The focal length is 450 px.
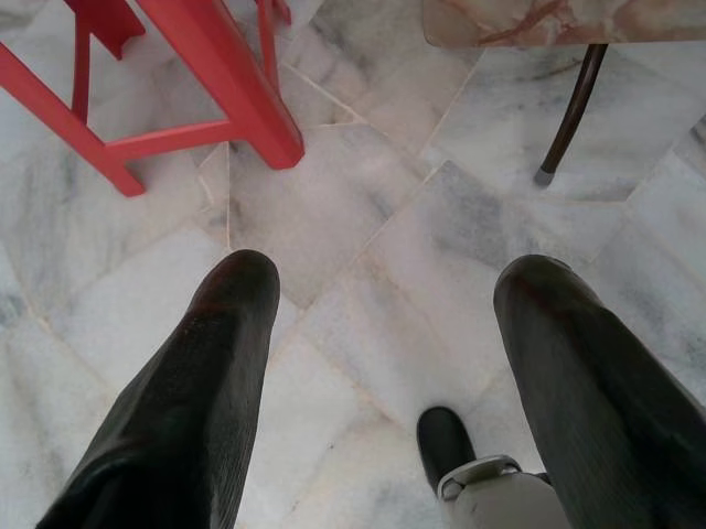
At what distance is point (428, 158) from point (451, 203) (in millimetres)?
86

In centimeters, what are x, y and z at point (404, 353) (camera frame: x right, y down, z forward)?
(7.5, 13.0, 64.9)

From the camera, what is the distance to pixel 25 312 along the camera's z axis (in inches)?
30.02

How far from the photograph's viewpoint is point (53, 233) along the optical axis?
0.79 metres

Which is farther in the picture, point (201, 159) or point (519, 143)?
point (201, 159)

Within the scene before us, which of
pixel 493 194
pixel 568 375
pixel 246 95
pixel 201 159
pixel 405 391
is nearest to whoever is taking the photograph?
pixel 568 375

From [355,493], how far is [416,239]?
1.222ft

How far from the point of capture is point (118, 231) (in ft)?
2.53

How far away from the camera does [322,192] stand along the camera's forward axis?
733 millimetres

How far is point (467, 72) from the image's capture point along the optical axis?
0.75m

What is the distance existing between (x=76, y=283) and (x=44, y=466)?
0.29 m

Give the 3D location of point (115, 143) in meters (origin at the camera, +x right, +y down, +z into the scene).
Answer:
(-0.344, -0.174, 0.649)

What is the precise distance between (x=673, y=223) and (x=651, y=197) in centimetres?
4.7

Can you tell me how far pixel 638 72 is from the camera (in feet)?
2.32

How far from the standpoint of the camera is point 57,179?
0.82m

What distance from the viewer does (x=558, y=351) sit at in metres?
0.07

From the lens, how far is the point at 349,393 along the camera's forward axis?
644 millimetres

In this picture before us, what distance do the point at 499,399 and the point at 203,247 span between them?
1.680 ft

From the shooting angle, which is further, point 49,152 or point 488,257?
point 49,152

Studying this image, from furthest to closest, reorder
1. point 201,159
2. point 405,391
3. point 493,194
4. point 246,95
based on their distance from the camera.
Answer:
point 201,159 > point 493,194 > point 405,391 > point 246,95

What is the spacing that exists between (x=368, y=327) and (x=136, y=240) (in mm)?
426

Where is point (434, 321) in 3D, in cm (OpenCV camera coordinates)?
(11.9, 8.5, 65.5)
